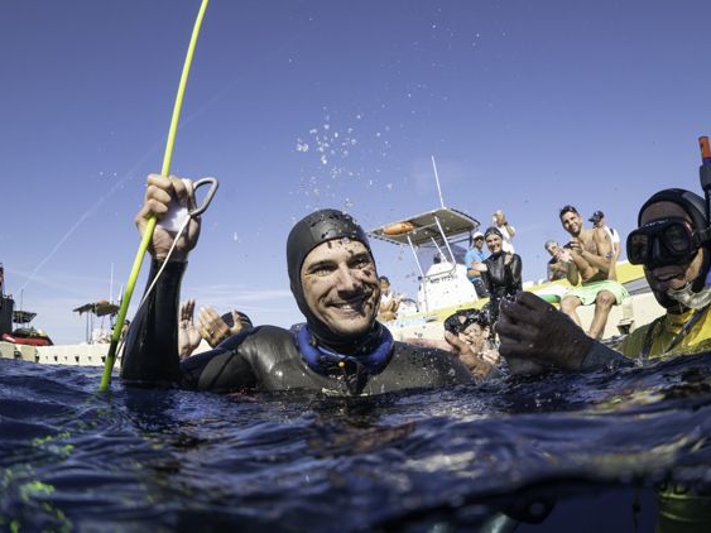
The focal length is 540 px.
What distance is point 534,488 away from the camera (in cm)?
166

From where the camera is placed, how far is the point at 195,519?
145 centimetres

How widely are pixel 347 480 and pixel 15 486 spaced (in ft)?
3.34

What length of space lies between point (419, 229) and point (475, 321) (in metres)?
10.9

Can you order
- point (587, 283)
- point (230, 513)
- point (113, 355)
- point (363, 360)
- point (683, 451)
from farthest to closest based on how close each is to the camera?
point (587, 283) → point (363, 360) → point (113, 355) → point (683, 451) → point (230, 513)

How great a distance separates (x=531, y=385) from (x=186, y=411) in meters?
1.79

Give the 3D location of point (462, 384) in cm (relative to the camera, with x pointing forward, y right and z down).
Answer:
(326, 65, 72)

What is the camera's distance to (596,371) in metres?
2.78

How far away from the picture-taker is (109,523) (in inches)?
56.9

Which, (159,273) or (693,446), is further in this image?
(159,273)

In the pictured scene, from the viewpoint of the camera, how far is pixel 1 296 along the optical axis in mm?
19501

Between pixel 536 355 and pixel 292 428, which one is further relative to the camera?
pixel 536 355

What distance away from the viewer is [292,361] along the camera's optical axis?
3252mm

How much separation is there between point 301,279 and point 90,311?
27.0 m

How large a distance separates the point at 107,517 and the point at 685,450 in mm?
1782

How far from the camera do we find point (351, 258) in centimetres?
320

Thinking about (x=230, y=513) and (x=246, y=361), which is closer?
(x=230, y=513)

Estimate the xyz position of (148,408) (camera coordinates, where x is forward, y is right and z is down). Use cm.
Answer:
(271, -104, 72)

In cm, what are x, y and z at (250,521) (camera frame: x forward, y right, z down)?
(145, -28, 69)

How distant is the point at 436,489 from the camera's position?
1.55 meters

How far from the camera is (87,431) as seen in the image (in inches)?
92.8

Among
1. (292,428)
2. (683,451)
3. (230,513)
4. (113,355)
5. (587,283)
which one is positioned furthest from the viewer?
(587,283)

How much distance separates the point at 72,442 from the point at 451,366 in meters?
2.15
